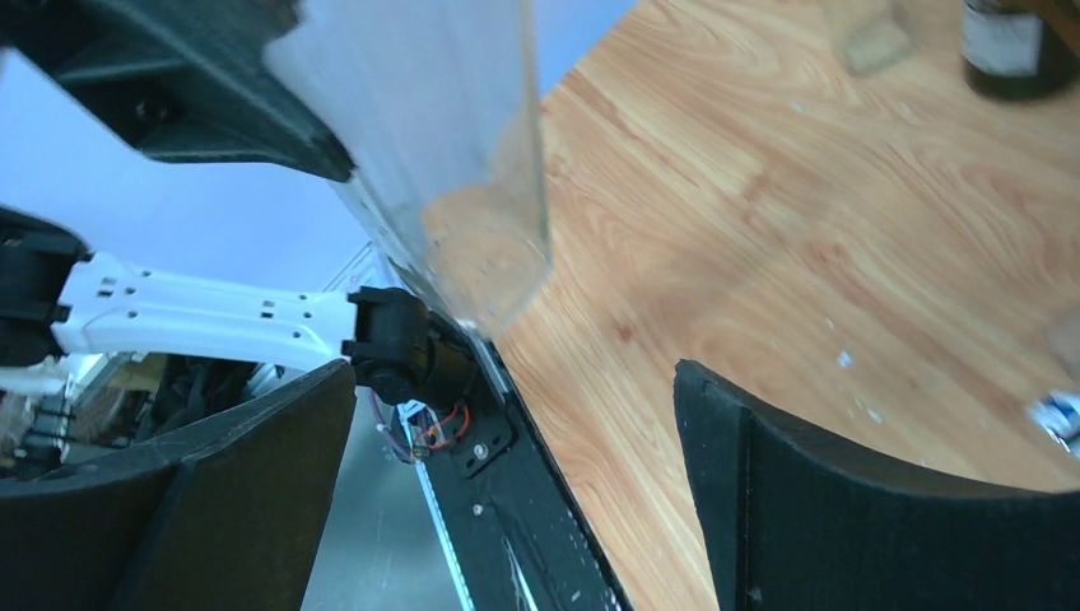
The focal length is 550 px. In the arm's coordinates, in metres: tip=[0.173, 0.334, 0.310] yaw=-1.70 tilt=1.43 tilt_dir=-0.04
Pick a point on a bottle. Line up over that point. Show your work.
Bottle: pixel (1022, 64)
Going straight down, the gripper lands at: (768, 525)
Error right in the picture ≈ 0.219 m
Error up in the picture ≈ 0.245 m
Picture right, in the arm's axes = (cos(yaw), sin(yaw)) = (cos(-1.70), sin(-1.70)) = (-0.129, -0.992)
Picture up, in the arm's axes = (-sin(yaw), cos(yaw)) = (0.992, -0.129)
Move = error right × picture right + error up × picture up = 0.219 × (-0.129, -0.992) + 0.245 × (0.992, -0.129) = (0.215, -0.249) m
New position = tip + move = (0.173, 0.334) + (0.215, -0.249) = (0.388, 0.085) m
Length of the move = √(0.215² + (-0.249)²) = 0.329 m
Already lined up (within 0.02 m)? 0.329 ≥ 0.02, so no
